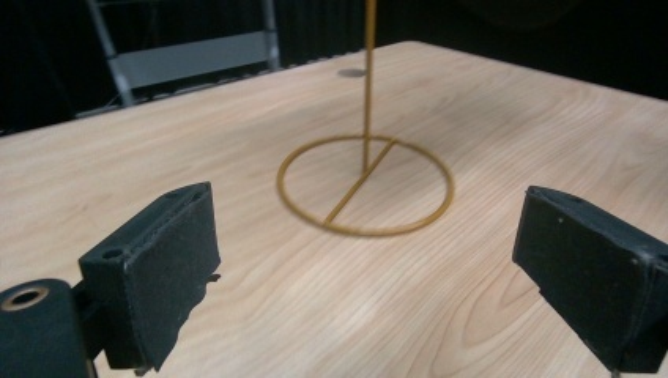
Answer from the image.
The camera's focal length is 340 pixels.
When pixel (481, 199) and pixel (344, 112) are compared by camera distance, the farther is pixel (344, 112).
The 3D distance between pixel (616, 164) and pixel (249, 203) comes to 0.358 m.
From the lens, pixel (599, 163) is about 0.341 m away.
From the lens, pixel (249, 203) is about 0.289 m away.
